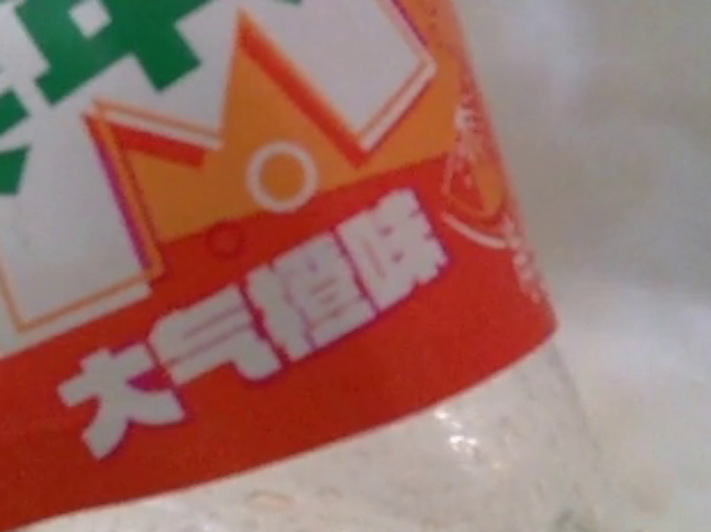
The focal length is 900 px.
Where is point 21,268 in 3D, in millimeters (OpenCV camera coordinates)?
(-21, 0, 54)

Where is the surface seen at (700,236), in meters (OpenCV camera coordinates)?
(0.048, -0.004, 0.128)

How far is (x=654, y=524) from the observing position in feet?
0.441

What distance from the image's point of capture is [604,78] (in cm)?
12.7

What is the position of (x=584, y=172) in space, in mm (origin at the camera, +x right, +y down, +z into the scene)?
(32, -13, 129)

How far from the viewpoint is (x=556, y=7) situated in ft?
0.414

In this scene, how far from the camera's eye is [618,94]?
127 millimetres

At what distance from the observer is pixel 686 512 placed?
0.134m

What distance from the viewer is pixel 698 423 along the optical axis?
13.2 centimetres

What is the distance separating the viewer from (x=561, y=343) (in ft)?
0.434

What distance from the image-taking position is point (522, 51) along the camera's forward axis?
12.7 centimetres

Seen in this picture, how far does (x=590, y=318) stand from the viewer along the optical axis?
131mm
